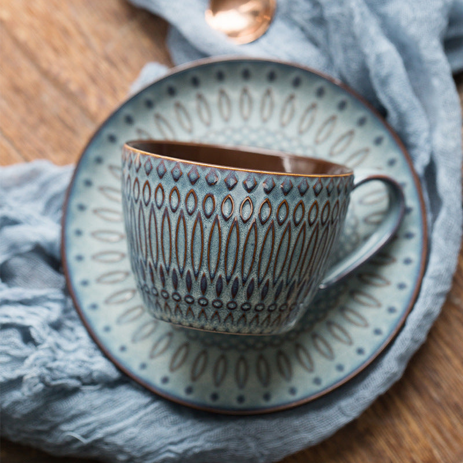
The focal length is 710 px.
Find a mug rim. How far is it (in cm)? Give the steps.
Pixel: (239, 149)
Opposite edges: (125, 144), (352, 170)
Size in pixels = sqrt((352 - 125)**2 + (170 - 144)**2) = 228 px
True size ~ 9.6 cm
Distance = focal length * true size / size in pixels = 710 * 9.6 / 228 = 29.9 cm
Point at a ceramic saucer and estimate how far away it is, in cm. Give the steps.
Pixel: (265, 125)
Opposite edges: (210, 409), (276, 62)
Size in pixels = sqrt((276 - 210)**2 + (409 - 62)**2) = 353 px
True size ~ 15.9 cm
Distance = focal length * true size / size in pixels = 710 * 15.9 / 353 = 32.0 cm
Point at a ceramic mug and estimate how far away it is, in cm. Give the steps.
Pixel: (238, 232)
Opposite edges: (127, 228), (390, 237)
Size in pixels = sqrt((390 - 127)**2 + (237 - 228)**2) = 263 px
True size ~ 9.8 cm
Distance = focal length * true size / size in pixels = 710 * 9.8 / 263 = 26.5 cm
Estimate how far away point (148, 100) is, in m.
0.320
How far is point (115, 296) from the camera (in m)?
0.320
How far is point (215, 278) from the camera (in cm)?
26.1
